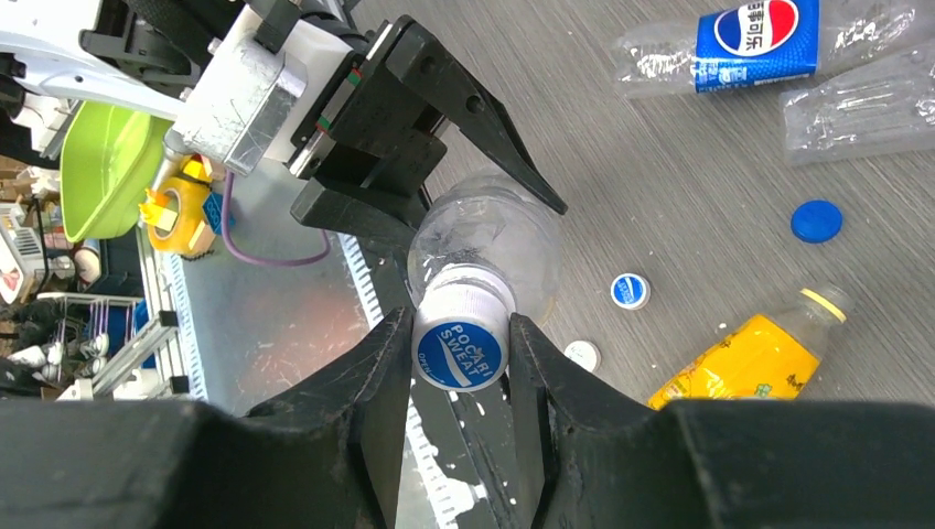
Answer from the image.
Question: Judging by depth from the camera, is the white cap near 469,303 farther or closer than the blue cap near 816,217?
Answer: closer

Question: Is the blue-and-white cap near 631,285 too broad to fit between fingers with a 7 centimetres opening? (Y/N)
Answer: N

Question: Going by the photo, to move the white cap near 469,303 to where the blue cap near 816,217 is, would you go right or left?
Answer: right

Question: Which way does the white cap near 469,303 need to move relative to the camera to reach the blue-and-white cap near 631,285, farther or closer?
Answer: farther

Question: If we moved the blue-and-white cap near 631,285 instead of the camera, which way sideways would it need to go to be horizontally centred in the photo?
Answer: left

Question: depth relative to the camera, the white cap near 469,303 vs the yellow bottle: farther or closer?
Answer: closer

